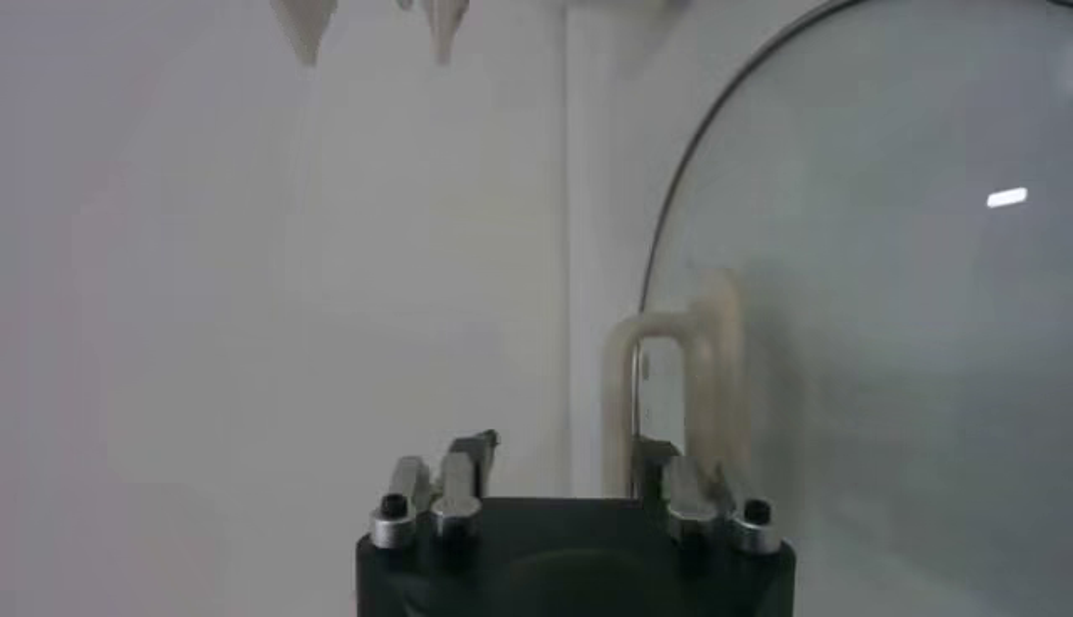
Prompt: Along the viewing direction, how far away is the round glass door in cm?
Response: 16.0 centimetres

